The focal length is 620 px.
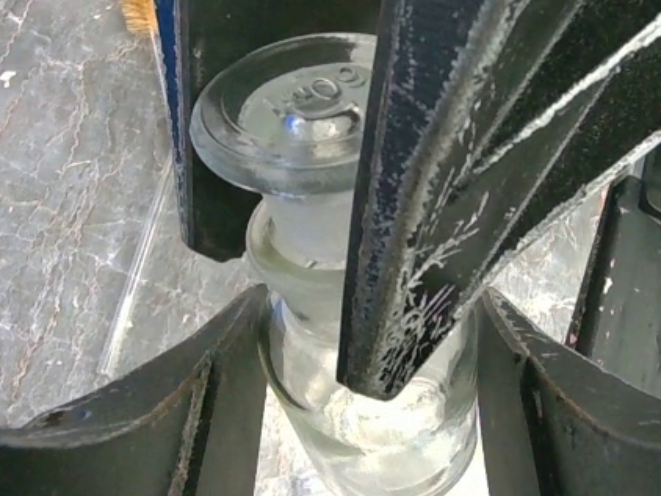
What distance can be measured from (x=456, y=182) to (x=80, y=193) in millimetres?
292

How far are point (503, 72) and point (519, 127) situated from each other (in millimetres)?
13

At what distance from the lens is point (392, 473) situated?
13.2 cm

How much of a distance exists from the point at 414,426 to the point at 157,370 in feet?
0.177

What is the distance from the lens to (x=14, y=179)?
32.1 centimetres

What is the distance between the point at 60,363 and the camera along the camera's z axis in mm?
293

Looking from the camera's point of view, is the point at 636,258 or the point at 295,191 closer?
the point at 295,191

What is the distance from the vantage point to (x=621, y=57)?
0.072 metres

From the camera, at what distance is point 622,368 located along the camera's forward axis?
366 millimetres

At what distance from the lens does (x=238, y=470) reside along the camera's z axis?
114 mm

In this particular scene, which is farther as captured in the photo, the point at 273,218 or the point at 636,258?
the point at 636,258

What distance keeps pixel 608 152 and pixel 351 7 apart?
0.052 meters

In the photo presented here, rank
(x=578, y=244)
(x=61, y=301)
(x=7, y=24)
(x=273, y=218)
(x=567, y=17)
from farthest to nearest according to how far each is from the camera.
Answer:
(x=578, y=244) > (x=7, y=24) > (x=61, y=301) > (x=273, y=218) > (x=567, y=17)

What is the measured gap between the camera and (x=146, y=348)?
30.5 cm

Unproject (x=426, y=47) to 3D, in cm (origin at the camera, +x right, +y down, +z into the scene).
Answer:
(1.0, -2.0, 6.0)

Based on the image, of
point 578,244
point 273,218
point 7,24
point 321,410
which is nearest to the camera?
point 273,218

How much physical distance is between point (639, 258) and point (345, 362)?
375mm

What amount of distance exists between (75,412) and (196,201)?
3.8 centimetres

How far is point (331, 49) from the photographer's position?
0.339 feet

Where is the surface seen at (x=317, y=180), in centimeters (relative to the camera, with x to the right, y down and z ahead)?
(-0.2, -0.9, 8.6)

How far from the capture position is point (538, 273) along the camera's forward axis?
37.9 cm

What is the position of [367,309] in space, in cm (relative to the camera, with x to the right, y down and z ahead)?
(0.5, 0.8, 8.2)

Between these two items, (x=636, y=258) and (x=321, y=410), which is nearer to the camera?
(x=321, y=410)
